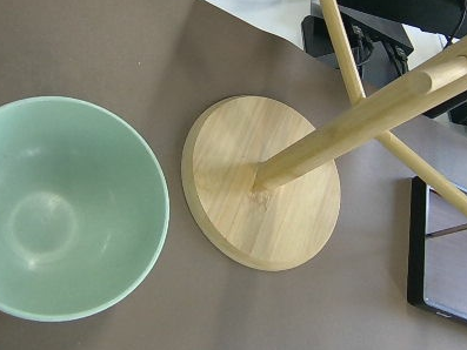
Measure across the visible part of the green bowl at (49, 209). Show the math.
Actual span ≈ 13.2 cm
Edge pixels: (50, 96), (50, 321)
Span in pixels = 321 - 96 = 225 px
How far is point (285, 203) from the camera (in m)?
0.45
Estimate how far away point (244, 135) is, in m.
0.46
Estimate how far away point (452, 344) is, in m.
0.49
